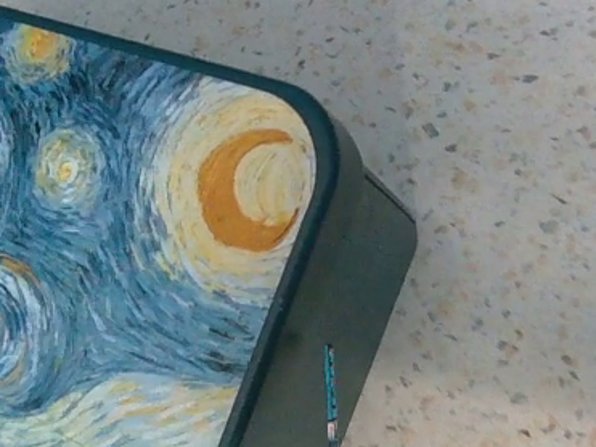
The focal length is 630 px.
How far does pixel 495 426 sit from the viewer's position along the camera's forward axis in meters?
0.15

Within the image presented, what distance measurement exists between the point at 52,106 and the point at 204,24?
0.311 ft

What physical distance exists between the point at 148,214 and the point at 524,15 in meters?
0.12

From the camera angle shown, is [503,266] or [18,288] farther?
[503,266]

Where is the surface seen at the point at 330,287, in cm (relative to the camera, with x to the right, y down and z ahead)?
(0.6, 1.1, 11.3)

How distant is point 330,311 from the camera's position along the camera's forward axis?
0.12 m

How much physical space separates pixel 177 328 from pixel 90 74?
1.95 inches

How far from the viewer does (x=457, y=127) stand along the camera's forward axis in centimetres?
16.7

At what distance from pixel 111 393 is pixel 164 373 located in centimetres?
1.1

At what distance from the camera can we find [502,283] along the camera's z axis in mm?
155

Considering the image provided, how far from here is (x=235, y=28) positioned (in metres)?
0.20

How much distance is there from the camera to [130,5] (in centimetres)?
21.5

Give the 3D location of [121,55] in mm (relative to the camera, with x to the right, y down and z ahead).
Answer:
(-31, -30, 115)

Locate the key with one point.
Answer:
(331, 401)

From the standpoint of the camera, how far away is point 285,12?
0.19 m

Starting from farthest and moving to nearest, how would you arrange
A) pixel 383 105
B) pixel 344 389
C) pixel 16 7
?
pixel 16 7, pixel 383 105, pixel 344 389

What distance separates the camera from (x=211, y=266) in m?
0.10

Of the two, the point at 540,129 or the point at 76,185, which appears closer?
the point at 76,185
